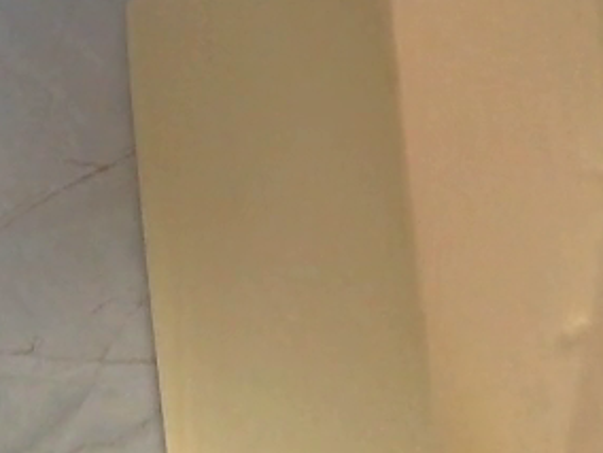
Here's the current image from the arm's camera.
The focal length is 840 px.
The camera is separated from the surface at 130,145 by eighteen centimetres.
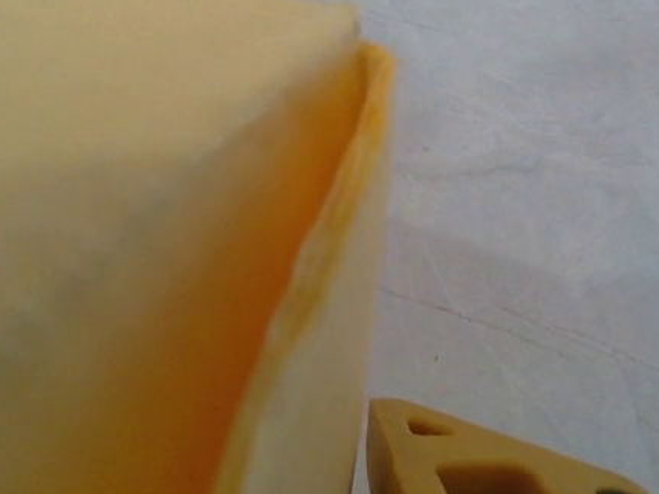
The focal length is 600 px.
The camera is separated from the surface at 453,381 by fifteen centimetres.
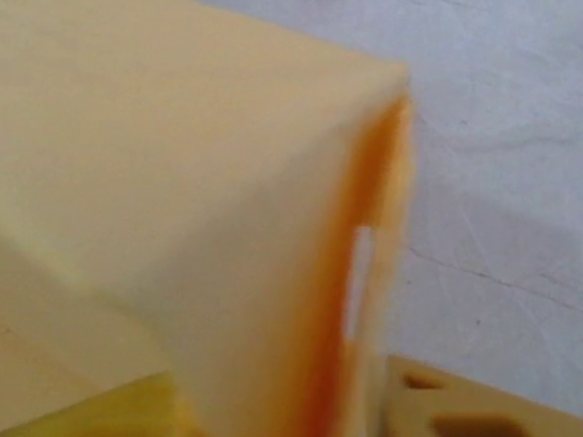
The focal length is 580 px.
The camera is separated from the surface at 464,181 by nineteen centimetres.
